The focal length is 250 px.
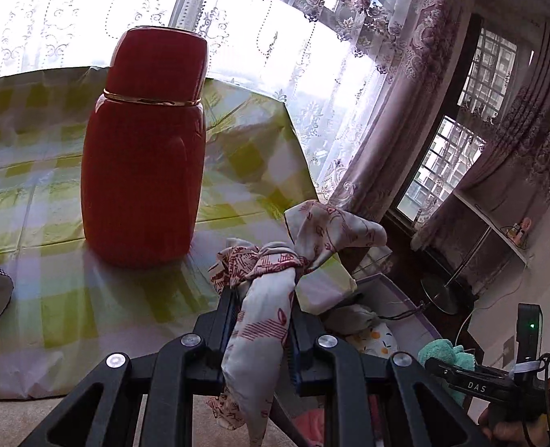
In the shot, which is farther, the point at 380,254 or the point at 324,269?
the point at 380,254

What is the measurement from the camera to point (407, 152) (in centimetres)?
122.4

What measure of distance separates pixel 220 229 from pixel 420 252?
6.503ft

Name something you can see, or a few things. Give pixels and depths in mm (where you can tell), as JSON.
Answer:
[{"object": "checked table", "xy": [38, 313]}, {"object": "green towel", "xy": [442, 353]}, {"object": "box", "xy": [395, 293], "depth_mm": 421}, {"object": "tall red thermos", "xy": [143, 159], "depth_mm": 167}]

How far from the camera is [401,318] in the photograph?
405mm

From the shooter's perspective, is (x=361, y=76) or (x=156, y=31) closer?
(x=156, y=31)

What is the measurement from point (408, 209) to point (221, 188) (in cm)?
206.7

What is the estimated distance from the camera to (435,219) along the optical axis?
63.83 inches

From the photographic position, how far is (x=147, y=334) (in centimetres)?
18.0

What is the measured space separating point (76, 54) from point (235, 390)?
0.794 meters

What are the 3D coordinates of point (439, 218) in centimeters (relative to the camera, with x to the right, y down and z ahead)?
(126.3, -4.1, 161.2)

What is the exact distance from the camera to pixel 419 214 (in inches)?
74.17

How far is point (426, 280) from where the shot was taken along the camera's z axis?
1.602 m

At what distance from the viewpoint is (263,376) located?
0.238ft

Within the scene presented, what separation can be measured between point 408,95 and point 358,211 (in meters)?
0.712

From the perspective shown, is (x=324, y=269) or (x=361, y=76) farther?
(x=361, y=76)

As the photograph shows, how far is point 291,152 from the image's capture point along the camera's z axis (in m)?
0.415

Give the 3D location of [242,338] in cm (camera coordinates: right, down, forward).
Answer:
(-1.1, 3.9, 7.8)
